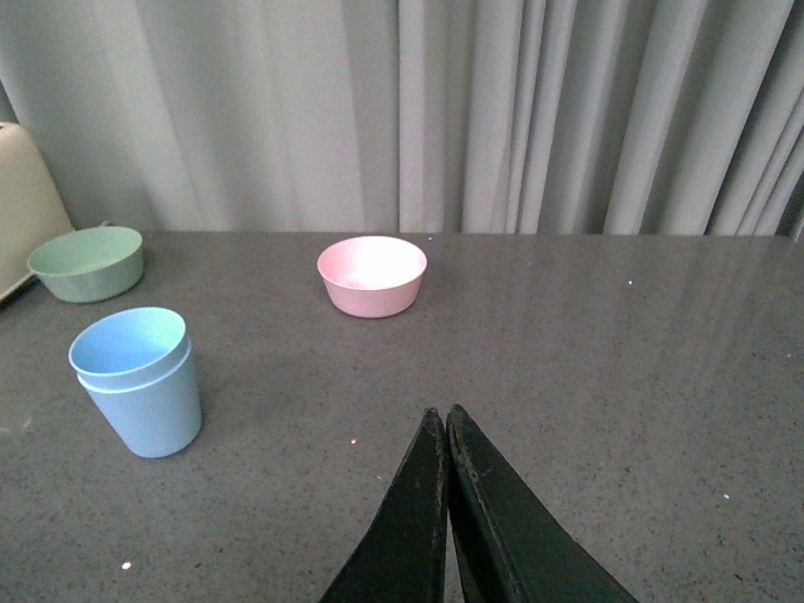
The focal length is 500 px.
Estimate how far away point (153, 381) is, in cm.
33.9
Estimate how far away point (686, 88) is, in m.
0.61
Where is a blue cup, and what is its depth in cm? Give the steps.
Pixel: (132, 357)
Opposite edges: (114, 315), (177, 450)
Span in pixels = sqrt((177 - 114)^2 + (450 - 315)^2) = 149 px
Actual span: about 11.3 cm
Depth = focal length * actual span / span in pixels = 500 * 11.3 / 149 = 37.9 cm
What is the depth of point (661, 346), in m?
0.51
